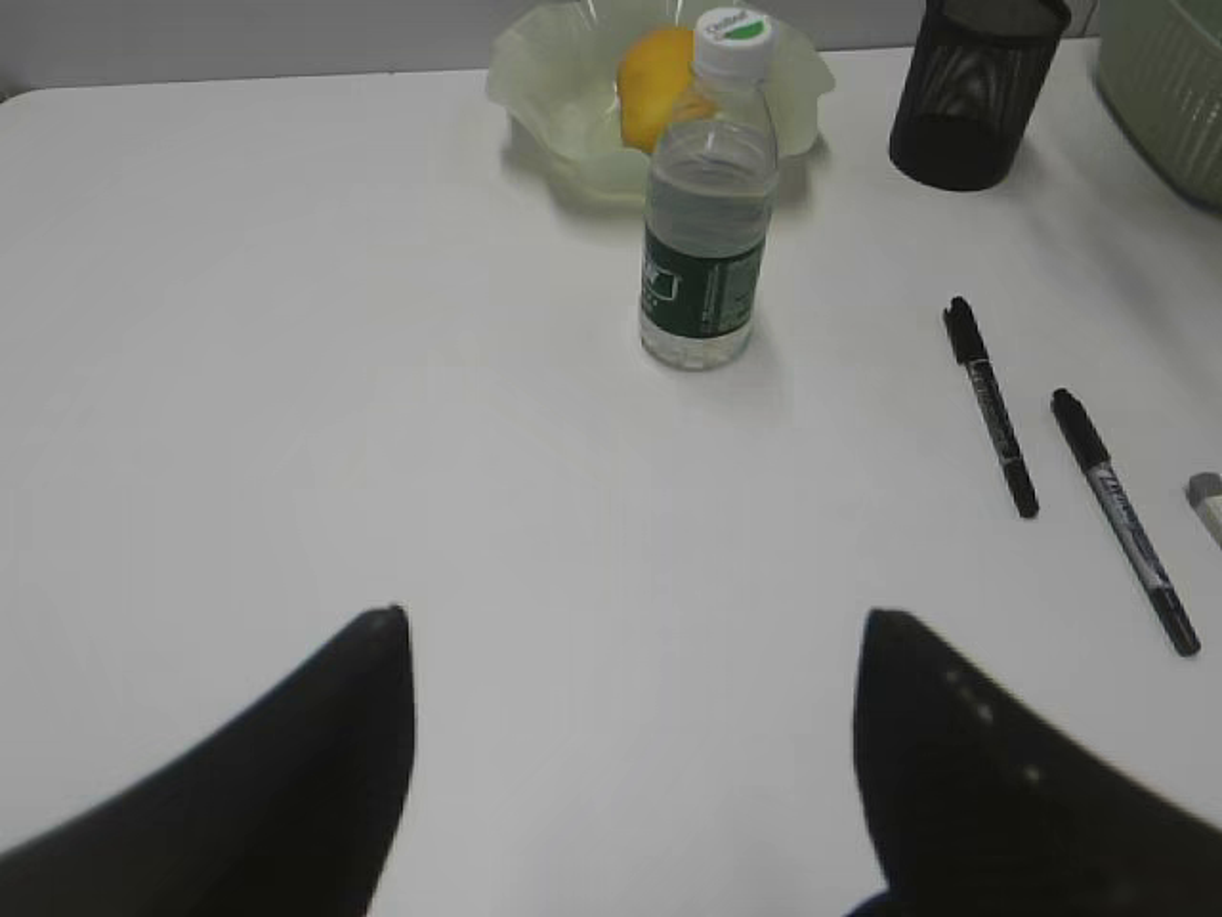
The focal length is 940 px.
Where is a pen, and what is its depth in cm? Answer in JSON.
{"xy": [1093, 457], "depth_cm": 44.9}
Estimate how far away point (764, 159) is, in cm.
40.6
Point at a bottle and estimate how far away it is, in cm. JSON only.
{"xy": [715, 153], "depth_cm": 40.0}
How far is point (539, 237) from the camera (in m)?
0.56
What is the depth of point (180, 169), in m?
0.59
